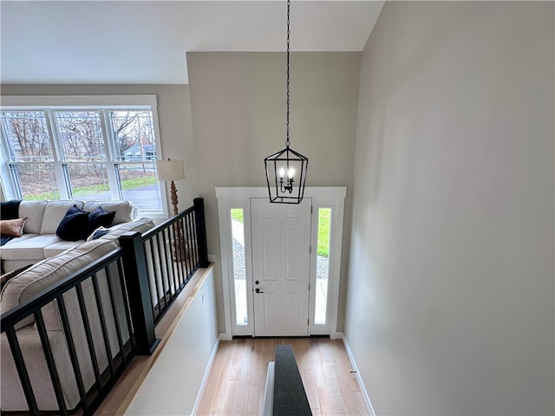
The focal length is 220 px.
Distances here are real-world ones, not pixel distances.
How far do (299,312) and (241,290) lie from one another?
2.86ft

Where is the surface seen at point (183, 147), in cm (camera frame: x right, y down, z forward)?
(-163, -105, 382)

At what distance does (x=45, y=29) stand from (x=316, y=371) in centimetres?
475

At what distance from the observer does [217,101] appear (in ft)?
8.25

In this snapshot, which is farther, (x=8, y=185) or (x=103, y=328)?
(x=8, y=185)

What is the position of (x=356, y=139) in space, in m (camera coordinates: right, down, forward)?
(0.93, -0.80, 2.57)

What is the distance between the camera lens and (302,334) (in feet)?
10.3

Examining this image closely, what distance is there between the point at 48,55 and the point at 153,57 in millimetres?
1244

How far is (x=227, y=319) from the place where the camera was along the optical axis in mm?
3072

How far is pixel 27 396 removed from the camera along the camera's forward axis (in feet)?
2.72

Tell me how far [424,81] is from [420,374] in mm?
1841

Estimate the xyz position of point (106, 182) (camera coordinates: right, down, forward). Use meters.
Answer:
(-3.23, -0.48, 4.15)

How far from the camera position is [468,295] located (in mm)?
1024

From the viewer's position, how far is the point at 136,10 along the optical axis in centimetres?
200

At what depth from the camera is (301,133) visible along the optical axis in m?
2.58

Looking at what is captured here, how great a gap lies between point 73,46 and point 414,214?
12.7 ft

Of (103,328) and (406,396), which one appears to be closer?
(103,328)

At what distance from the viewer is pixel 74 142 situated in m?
4.02

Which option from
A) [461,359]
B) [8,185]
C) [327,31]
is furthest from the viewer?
[8,185]

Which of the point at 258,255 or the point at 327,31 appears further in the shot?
the point at 258,255

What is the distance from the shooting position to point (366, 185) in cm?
232

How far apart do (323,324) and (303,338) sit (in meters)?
0.35

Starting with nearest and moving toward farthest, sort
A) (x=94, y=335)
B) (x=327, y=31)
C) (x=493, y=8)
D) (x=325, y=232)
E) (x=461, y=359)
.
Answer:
(x=493, y=8)
(x=461, y=359)
(x=94, y=335)
(x=327, y=31)
(x=325, y=232)
